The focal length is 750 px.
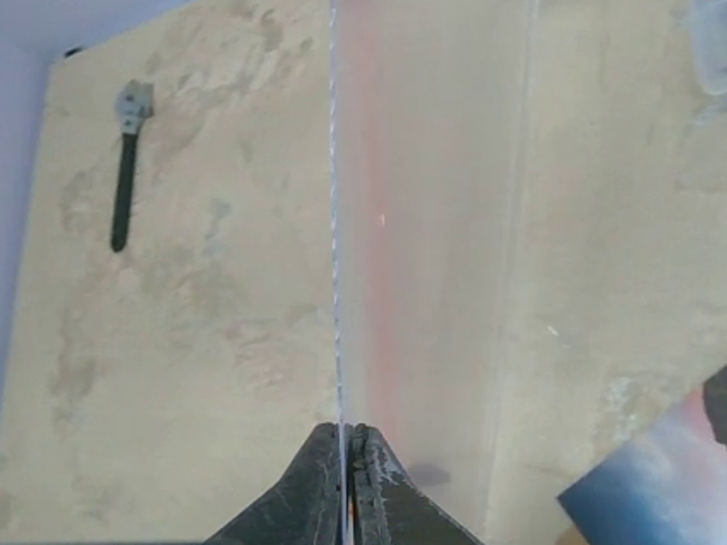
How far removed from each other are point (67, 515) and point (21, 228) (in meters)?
0.371

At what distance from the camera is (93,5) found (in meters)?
0.857

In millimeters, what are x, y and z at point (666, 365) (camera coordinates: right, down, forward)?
(178, 55, 435)

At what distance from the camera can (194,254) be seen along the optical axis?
0.709 metres

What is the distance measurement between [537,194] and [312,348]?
0.214m

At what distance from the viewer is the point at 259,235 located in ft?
2.174

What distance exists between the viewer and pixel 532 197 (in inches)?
20.15

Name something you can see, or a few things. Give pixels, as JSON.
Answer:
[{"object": "thin clear pane", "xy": [426, 201]}]

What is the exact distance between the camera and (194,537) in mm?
630

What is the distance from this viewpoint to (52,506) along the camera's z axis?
762 millimetres

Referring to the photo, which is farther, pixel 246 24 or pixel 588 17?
pixel 246 24

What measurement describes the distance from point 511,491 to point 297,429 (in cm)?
18.9

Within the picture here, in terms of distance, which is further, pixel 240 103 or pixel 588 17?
pixel 240 103

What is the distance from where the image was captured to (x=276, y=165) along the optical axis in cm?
67.0

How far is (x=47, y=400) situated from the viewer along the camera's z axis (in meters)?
0.809

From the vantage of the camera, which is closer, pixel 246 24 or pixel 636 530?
pixel 636 530

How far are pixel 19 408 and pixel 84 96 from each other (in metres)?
0.373

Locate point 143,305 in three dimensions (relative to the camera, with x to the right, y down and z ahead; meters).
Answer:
(-0.220, 0.034, 0.741)
